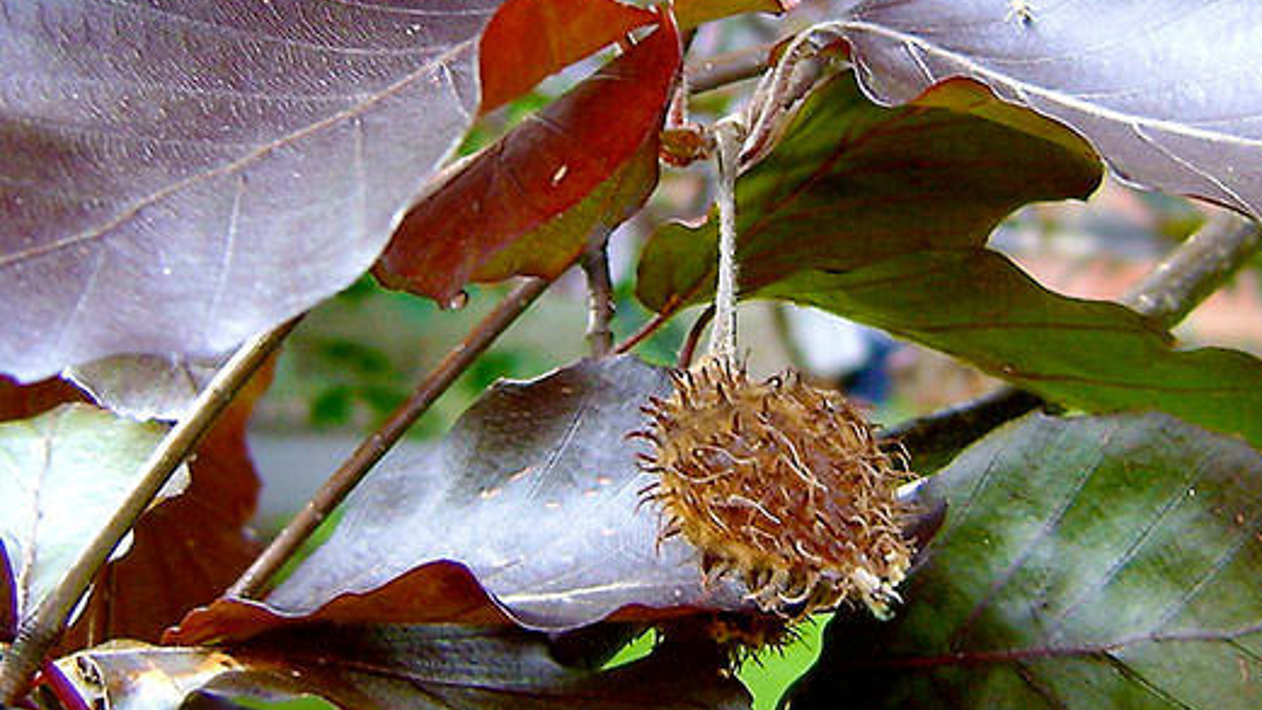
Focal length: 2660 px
Width of the spiky beech nut husk at pixel (778, 488) please. No need to be exact.
=> 17 millimeters.
need width of the brown stem at pixel (383, 442)
No need to be exact.
=> 2 millimeters.
wondering how long the thin stalk of seed pod is
No need to be exact.
=> 20 millimeters.
hey which is further back, the brown stem at pixel (383, 442) or the thin stalk of seed pod
=> The brown stem.
